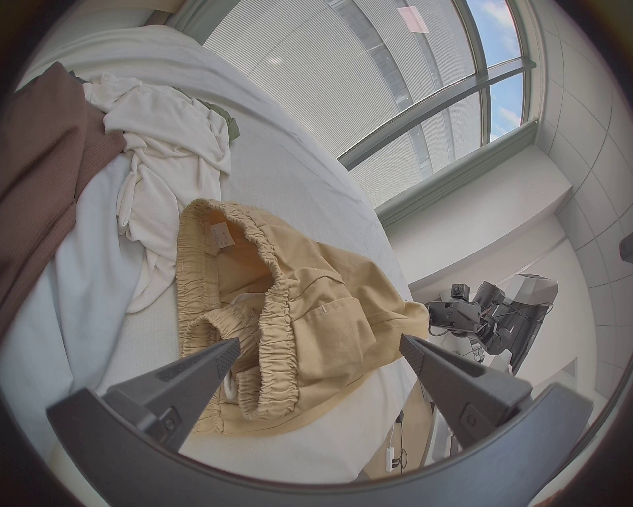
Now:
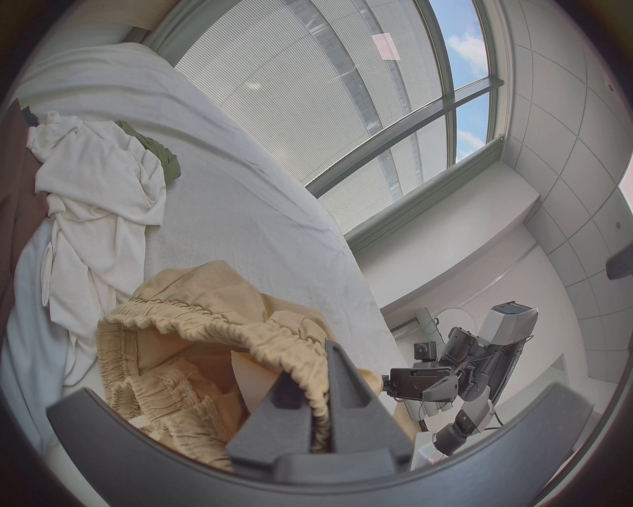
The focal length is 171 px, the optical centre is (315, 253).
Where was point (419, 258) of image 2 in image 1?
[449, 238]
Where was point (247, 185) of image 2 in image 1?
[291, 151]
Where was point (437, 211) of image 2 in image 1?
[469, 190]
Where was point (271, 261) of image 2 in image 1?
[318, 218]
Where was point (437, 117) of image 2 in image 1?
[469, 93]
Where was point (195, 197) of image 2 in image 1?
[252, 156]
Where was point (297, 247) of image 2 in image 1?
[338, 211]
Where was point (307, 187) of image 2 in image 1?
[338, 160]
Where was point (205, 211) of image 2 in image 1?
[262, 169]
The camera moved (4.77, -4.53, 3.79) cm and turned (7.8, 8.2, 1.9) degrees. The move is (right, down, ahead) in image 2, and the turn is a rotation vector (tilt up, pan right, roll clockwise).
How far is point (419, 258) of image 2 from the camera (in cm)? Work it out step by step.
Match in image 1: (449, 238)
Lens distortion: too large to triangulate
Depth by eye ~ 179.4 cm
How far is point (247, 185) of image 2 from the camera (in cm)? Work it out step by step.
Match in image 1: (291, 151)
Lens distortion: too large to triangulate
Depth by eye ~ 46.4 cm
